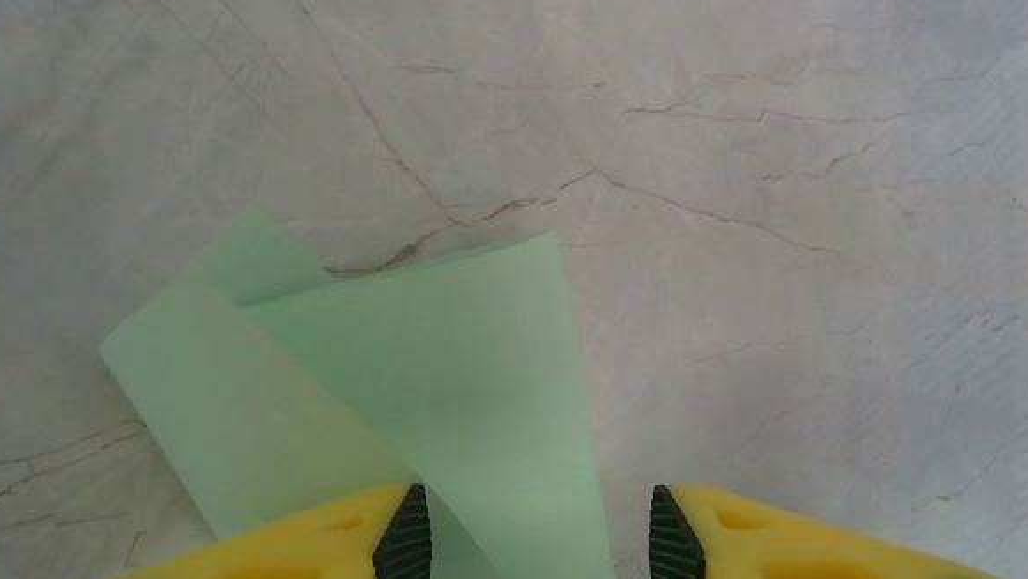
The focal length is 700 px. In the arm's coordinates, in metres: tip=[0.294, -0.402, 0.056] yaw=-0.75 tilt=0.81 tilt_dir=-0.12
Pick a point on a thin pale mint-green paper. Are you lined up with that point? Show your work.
Thin pale mint-green paper: pixel (262, 441)
Spot straight below the gripper: (410, 461)
Offset right in the image ≈ -0.025 m
Offset up in the image ≈ 0.007 m
Image right, in the arm's axes = (cos(yaw), sin(yaw)) = (cos(-0.75), sin(-0.75)) = (0.732, -0.682)
Image up, in the arm's axes = (-sin(yaw), cos(yaw)) = (0.682, 0.732)
Move = offset right · image right + offset up · image up = -0.025 · (0.732, -0.682) + 0.007 · (0.682, 0.732) = (-0.014, 0.022) m
New position = tip + move = (0.294, -0.402) + (-0.014, 0.022) = (0.280, -0.380) m
Distance to move = √((-0.014)² + 0.022²) = 0.026 m
Lined up (within 0.02 m)? 0.026 ≥ 0.02, so no
